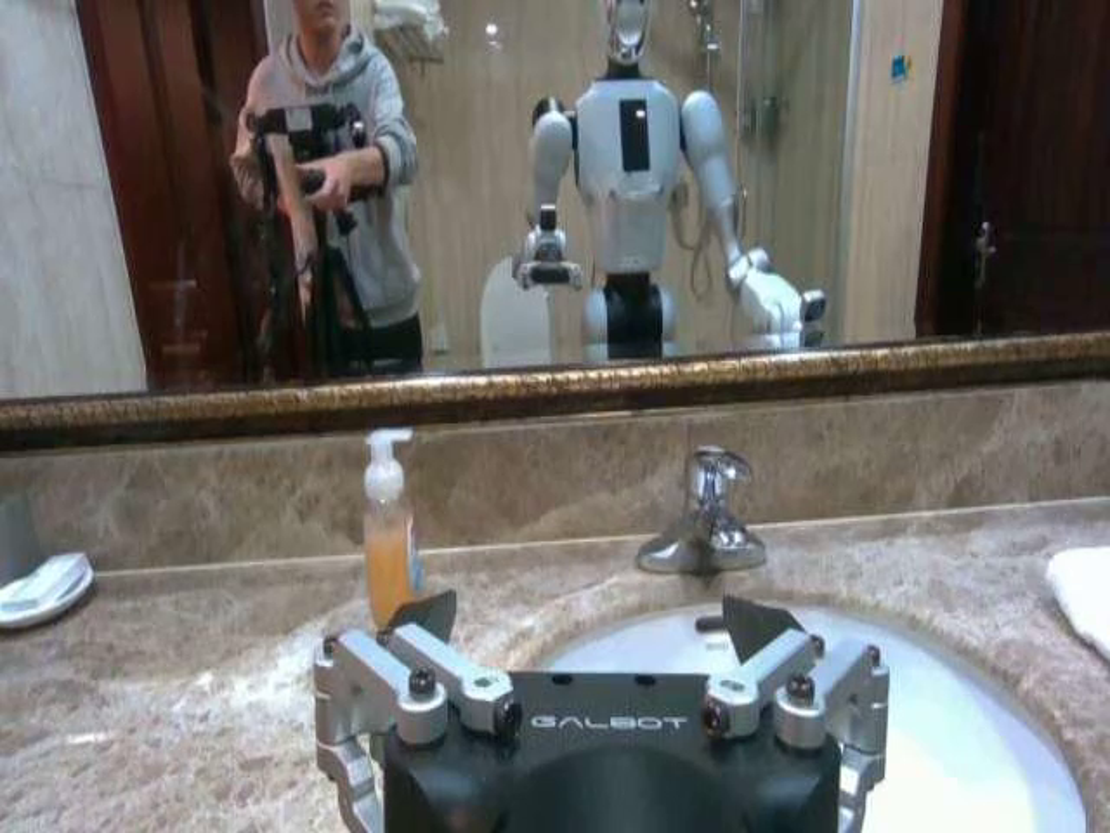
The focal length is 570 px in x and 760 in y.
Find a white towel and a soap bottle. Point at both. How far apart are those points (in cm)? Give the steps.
White towel: pixel (1077, 571), depth ~ 57.0 cm
Soap bottle: pixel (394, 577), depth ~ 56.1 cm
Difference across the image ~ 69.1 cm
Depth difference = 57.0 - 56.1 = 0.9 cm
Distance = sqrt(difference across the image**2 + depth difference**2) = sqrt(69.1**2 + 0.9**2) = 69.1 cm
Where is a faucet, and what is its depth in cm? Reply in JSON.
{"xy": [706, 542], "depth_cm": 66.1}
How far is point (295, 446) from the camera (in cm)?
64.5
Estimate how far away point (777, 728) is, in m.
0.12
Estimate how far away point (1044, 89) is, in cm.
150.7
